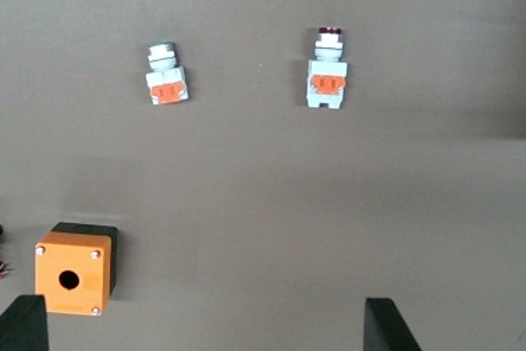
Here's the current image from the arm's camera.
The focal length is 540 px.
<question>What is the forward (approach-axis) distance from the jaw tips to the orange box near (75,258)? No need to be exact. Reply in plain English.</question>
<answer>The remaining forward travel before the fingers are even with the orange box near (75,258) is 0.39m.</answer>
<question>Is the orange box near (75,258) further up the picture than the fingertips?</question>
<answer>Yes.</answer>
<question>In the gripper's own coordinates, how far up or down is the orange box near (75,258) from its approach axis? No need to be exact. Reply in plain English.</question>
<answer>The up/down offset of the orange box near (75,258) from the tool axis, in the end effector's frame, is 0.11m down.</answer>
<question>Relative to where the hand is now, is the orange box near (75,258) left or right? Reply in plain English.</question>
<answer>Measured against the claw, the orange box near (75,258) lies left.</answer>
